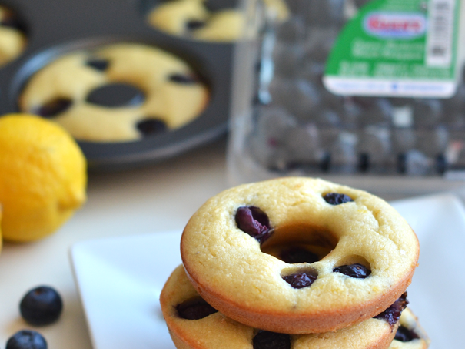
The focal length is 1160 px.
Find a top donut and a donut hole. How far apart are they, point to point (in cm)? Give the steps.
Top donut: at (298, 254), depth ≈ 40.6 cm
Donut hole: at (300, 243), depth ≈ 41.3 cm
Offset in the image plane ≈ 0.4 cm
Depth offset = 41.3 − 40.6 = 0.7 cm
Straight-line distance = √(offset in the image plane² + depth offset²) = √(0.4² + 0.7²) = 0.8 cm
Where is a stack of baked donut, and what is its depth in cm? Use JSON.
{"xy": [299, 305], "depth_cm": 36.7}
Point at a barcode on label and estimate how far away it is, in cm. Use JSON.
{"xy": [440, 30], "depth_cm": 51.2}
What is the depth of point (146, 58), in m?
0.58
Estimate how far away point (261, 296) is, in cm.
37.0
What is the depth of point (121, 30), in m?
0.60
